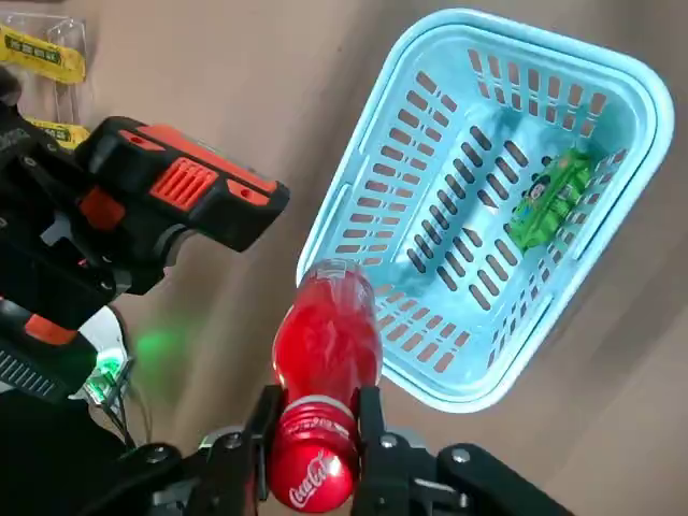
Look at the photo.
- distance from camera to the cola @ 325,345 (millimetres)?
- 160 mm
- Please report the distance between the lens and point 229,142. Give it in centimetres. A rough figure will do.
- 70 cm
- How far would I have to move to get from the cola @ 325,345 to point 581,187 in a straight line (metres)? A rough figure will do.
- 0.39 m
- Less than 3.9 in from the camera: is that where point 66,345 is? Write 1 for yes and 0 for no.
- 0
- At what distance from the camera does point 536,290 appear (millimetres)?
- 375 mm
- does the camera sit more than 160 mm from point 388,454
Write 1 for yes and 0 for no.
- 0
